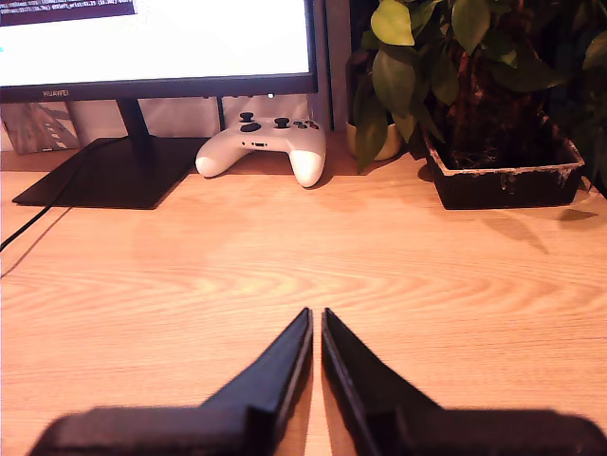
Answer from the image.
How long would a straight line from the surface at (253, 383) to the black rectangular pot at (503, 175) be in inches?
Answer:
14.1 inches
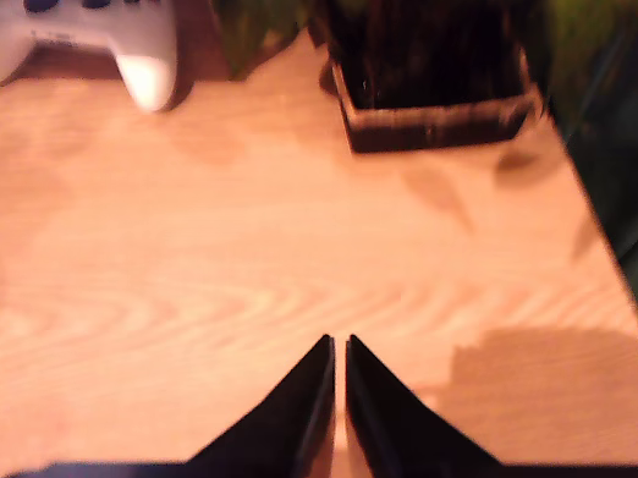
How long would a straight line from the surface at (355, 357) to the white game controller at (66, 37) be in inches?
Answer:
14.5 inches
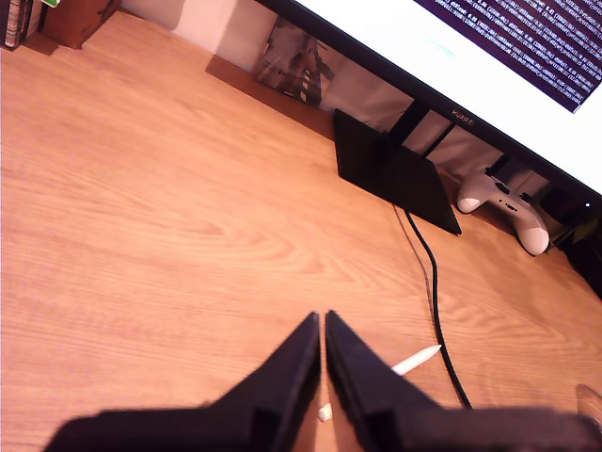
How long would a straight line from the surface at (61, 269) to the white pen at (414, 360) be in inches?
Answer:
9.7 inches
